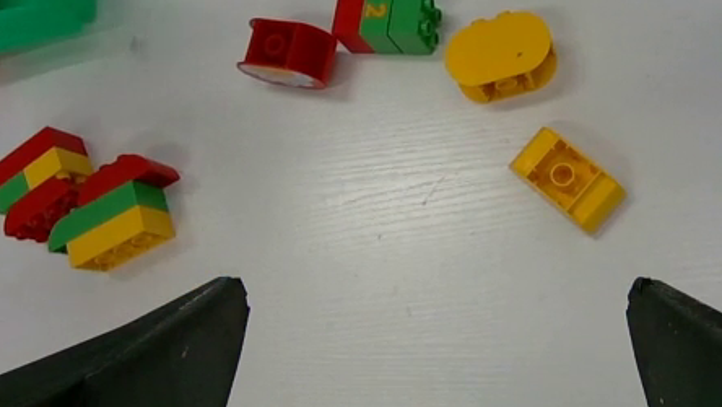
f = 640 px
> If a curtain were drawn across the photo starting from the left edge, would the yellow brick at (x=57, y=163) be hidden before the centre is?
yes
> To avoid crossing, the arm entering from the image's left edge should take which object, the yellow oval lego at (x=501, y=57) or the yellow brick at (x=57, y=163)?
the yellow brick
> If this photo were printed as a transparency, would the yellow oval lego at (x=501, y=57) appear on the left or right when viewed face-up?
right
